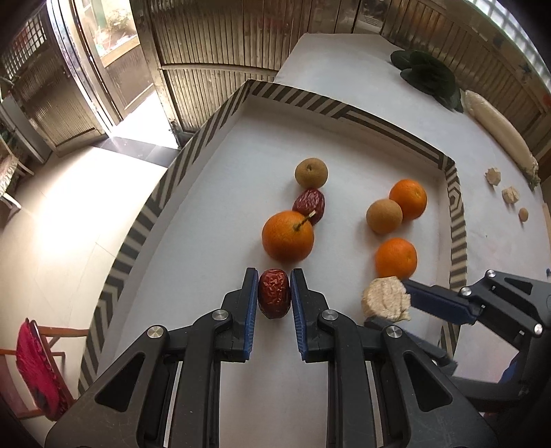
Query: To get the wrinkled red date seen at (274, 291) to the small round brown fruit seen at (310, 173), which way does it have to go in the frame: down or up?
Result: up
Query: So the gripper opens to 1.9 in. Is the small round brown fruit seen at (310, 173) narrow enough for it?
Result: yes
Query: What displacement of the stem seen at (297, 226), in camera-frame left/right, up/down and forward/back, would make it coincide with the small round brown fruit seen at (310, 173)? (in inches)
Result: right by 0.5 in, up by 1.5 in and forward by 1.1 in
